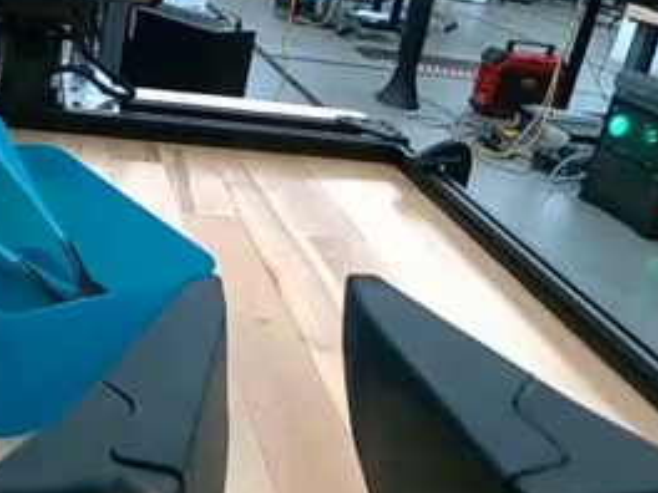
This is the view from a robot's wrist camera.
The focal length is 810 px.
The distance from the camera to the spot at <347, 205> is 69.4 centimeters.
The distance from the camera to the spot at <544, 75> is 458.7 centimeters.
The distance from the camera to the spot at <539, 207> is 367.7 centimeters.
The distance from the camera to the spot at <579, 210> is 374.3 centimeters.
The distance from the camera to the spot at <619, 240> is 349.9 centimeters.
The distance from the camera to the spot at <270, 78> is 429.1 centimeters.
